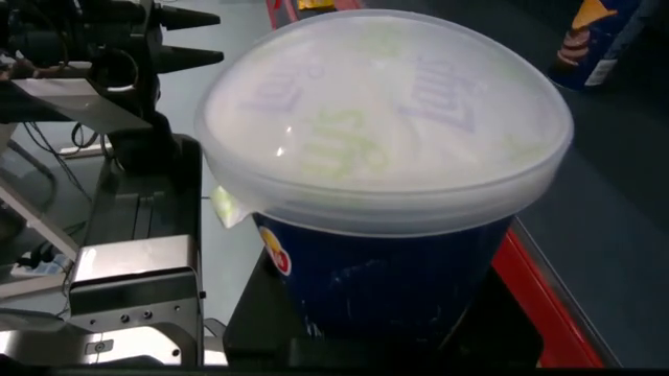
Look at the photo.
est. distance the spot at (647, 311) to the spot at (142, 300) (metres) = 0.479
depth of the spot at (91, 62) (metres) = 0.380
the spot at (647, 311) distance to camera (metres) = 0.237
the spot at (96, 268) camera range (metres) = 0.399
